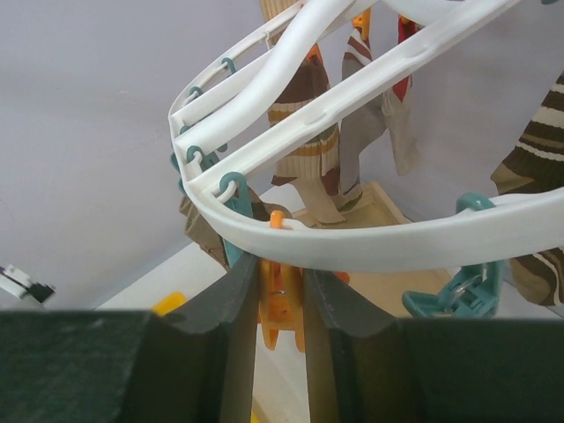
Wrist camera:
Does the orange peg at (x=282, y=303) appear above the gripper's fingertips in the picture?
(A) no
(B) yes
A
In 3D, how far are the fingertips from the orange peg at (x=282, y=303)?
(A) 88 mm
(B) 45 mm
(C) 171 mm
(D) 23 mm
D
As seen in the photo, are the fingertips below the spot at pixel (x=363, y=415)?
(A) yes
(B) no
B
